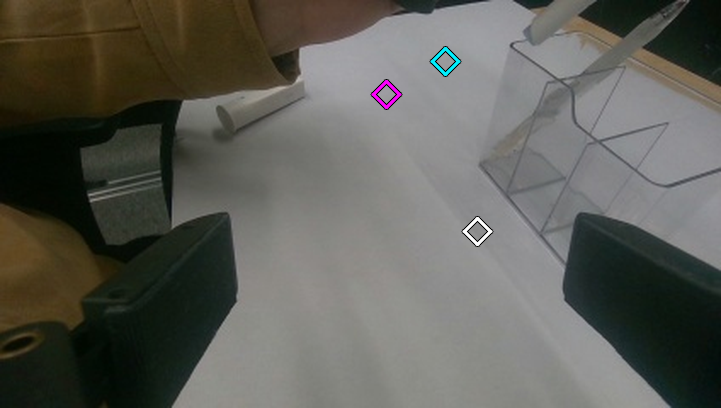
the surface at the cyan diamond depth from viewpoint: 44 cm.
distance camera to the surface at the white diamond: 26 cm.
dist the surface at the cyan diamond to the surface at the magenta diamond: 10 cm.
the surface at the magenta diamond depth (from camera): 39 cm.
